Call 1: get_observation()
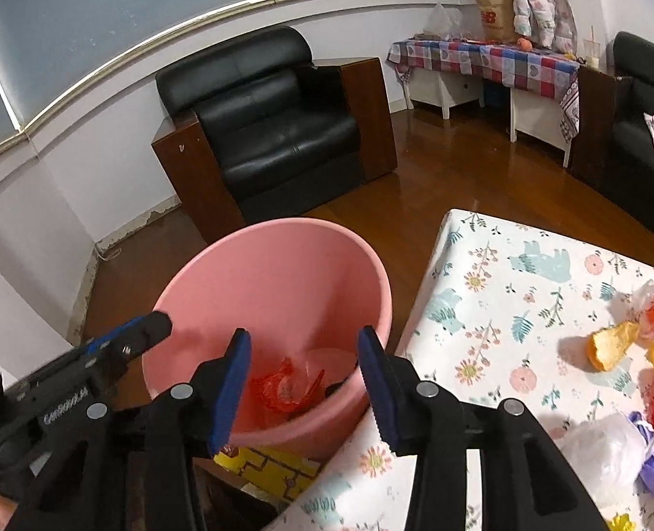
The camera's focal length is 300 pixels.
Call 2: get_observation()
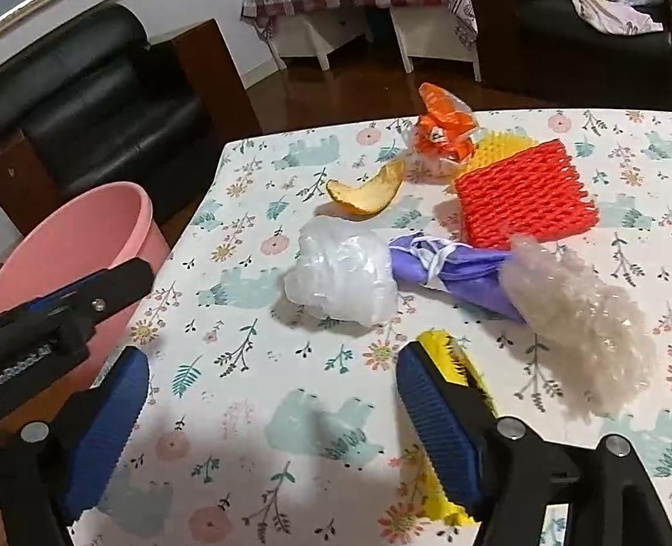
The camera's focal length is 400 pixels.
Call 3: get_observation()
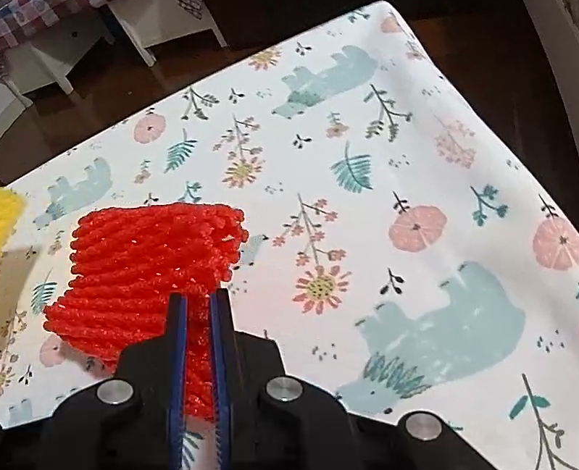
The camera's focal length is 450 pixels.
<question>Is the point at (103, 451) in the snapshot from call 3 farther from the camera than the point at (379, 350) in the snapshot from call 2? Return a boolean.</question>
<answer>false</answer>
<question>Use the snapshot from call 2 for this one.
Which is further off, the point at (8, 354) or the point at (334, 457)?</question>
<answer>point at (334, 457)</answer>
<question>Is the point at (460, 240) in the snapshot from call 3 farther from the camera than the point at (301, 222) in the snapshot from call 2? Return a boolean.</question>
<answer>false</answer>
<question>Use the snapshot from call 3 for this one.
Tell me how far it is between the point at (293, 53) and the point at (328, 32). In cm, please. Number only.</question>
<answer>2.7</answer>
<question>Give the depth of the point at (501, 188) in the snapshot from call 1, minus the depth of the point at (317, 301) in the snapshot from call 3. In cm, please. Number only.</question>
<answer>91.1</answer>
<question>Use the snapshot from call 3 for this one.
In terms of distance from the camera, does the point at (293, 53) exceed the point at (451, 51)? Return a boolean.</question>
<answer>false</answer>
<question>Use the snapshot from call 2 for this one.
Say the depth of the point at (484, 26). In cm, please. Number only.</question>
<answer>114.3</answer>
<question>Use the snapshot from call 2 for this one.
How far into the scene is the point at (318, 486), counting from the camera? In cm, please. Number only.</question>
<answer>17.7</answer>
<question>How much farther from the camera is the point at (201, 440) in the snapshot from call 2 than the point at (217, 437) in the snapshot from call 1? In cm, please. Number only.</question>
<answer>14.1</answer>
